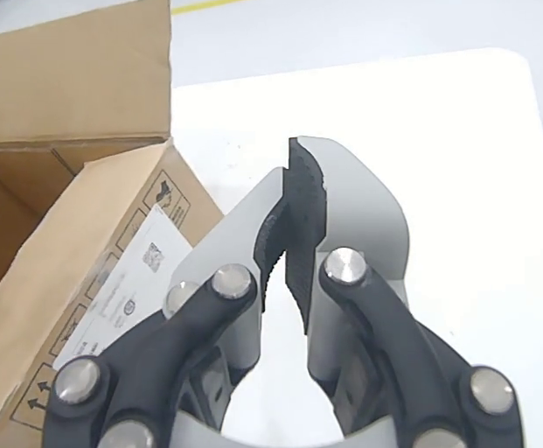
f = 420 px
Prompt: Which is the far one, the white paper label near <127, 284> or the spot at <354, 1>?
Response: spot at <354, 1>

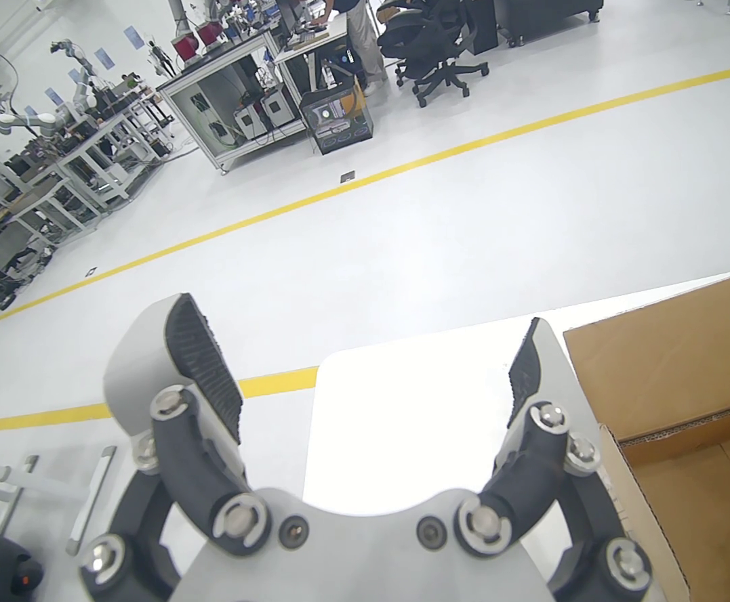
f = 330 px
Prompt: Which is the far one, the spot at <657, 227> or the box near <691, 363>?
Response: spot at <657, 227>

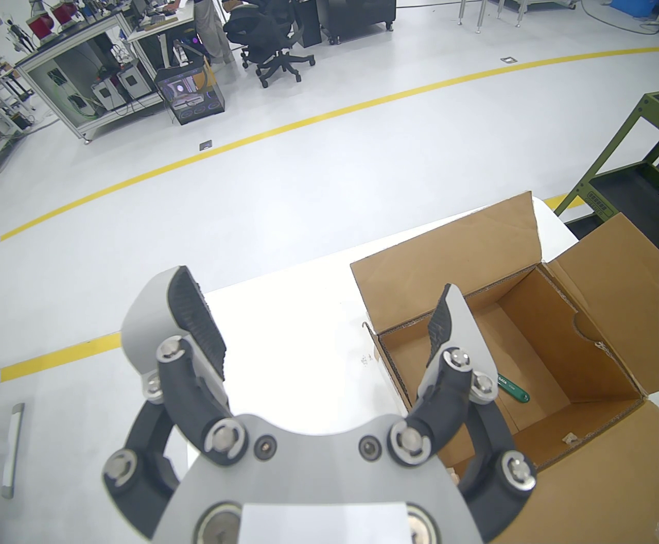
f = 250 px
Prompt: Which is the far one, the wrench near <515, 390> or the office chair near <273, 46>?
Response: office chair

